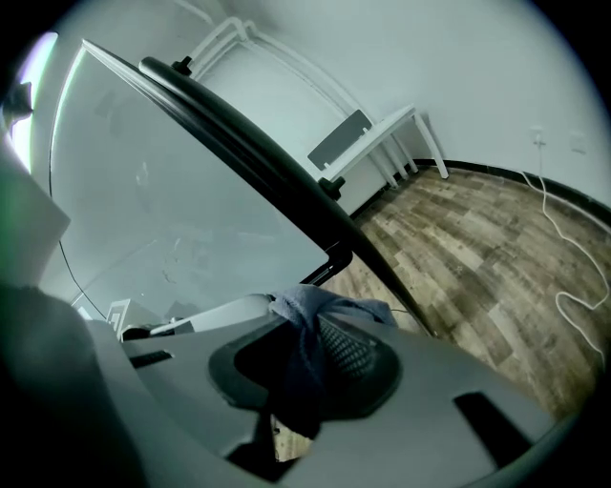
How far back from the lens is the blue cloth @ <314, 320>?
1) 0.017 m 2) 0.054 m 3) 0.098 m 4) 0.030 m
3
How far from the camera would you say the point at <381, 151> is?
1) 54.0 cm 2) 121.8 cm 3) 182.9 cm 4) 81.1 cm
2
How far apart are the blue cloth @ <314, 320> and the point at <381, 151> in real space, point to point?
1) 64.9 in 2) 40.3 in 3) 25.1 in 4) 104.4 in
1
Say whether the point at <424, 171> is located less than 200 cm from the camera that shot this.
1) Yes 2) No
1
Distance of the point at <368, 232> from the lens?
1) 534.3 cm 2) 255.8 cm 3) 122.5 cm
3
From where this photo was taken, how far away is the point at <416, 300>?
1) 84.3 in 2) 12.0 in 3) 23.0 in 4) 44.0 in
3
